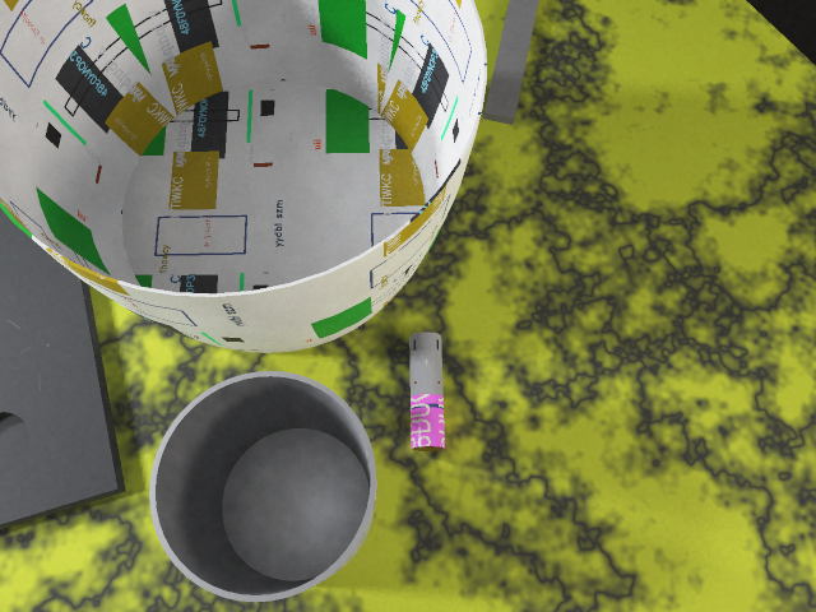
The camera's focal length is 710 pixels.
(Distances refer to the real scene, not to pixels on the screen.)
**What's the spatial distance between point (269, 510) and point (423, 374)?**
8.5 cm.

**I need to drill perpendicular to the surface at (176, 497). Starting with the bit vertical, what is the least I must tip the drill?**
89 degrees.

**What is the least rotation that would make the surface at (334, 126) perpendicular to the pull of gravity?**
0 degrees.

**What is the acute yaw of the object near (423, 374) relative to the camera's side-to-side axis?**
89 degrees.

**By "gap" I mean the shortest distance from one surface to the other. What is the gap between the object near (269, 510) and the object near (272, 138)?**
1.8 cm.

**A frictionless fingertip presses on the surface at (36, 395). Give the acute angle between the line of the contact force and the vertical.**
0 degrees.

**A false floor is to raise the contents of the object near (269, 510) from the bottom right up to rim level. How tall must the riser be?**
8.6 cm.

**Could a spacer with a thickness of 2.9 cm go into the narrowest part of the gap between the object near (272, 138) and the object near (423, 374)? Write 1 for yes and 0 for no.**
0

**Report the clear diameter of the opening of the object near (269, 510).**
6.4 cm.

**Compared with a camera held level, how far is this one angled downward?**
70 degrees.

